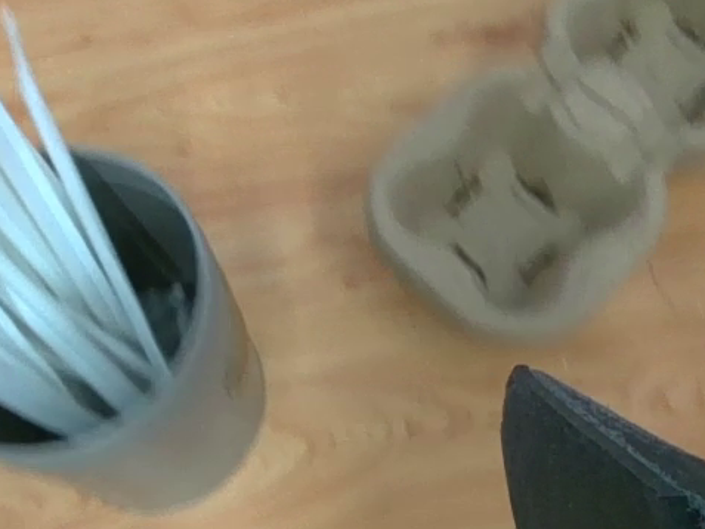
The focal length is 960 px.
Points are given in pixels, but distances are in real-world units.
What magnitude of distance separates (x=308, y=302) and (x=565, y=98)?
5.73 inches

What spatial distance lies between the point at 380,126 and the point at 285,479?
18.0cm

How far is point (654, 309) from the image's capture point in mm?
449

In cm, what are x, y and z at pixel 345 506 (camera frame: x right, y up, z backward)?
(-0.5, -10.6, -42.2)

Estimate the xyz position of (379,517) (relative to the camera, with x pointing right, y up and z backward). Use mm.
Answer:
(10, -110, -420)

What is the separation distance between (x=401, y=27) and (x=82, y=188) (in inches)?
9.60

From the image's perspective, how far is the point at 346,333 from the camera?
0.449m

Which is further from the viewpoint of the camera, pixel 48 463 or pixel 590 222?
pixel 590 222

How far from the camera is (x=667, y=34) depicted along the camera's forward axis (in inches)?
18.50

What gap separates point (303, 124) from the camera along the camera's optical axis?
1.594 feet

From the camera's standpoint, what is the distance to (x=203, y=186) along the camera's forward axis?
476mm

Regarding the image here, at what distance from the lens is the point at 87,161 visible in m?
0.315

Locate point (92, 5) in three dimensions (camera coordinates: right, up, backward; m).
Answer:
(-0.144, 0.143, -0.516)

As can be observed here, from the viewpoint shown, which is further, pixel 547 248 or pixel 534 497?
pixel 547 248

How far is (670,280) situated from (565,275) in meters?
0.083

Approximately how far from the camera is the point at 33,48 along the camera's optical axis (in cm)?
50.7

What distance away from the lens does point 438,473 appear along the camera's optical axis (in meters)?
0.426

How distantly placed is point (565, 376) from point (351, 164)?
5.60 inches

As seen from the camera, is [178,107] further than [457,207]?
Yes

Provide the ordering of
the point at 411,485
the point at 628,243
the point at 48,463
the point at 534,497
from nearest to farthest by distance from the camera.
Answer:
the point at 534,497 → the point at 48,463 → the point at 628,243 → the point at 411,485

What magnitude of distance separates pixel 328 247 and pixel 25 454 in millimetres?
209

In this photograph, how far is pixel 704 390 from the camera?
1.430 ft

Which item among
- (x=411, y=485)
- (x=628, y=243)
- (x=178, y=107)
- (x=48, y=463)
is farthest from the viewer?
(x=178, y=107)
